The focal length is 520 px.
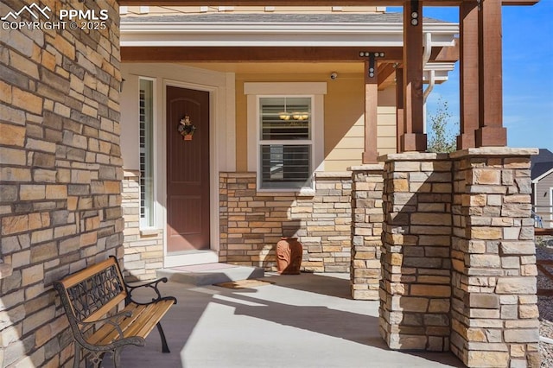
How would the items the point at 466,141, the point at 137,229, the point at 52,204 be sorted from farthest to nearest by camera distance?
the point at 137,229
the point at 466,141
the point at 52,204

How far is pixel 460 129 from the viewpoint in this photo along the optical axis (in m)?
4.29

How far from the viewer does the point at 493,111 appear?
3.98m

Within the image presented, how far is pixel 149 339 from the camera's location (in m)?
4.64

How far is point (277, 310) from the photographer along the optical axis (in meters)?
5.74

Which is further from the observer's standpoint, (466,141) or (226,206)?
(226,206)

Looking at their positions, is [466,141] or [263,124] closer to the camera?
[466,141]

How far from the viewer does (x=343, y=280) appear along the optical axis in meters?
7.95

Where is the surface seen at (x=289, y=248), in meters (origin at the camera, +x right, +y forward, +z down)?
(0.21, 8.27, 1.02)

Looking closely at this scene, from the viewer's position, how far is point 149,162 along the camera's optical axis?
790cm

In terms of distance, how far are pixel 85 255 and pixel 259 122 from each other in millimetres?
5359

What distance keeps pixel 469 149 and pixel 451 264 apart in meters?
0.98

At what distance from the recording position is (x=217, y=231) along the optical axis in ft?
28.3

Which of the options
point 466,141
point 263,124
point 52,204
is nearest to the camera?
point 52,204

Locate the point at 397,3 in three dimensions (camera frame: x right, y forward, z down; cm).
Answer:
(110, 475, -163)

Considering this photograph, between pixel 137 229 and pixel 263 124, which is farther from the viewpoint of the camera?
pixel 263 124

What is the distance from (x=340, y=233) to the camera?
8688 millimetres

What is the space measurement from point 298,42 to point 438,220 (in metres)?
3.27

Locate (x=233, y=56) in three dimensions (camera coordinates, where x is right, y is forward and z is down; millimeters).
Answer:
(-576, 7066, -1716)

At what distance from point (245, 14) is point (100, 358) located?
5.90 m

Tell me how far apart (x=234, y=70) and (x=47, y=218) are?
228 inches

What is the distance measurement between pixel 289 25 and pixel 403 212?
126 inches

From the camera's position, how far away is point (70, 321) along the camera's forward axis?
3.10 m
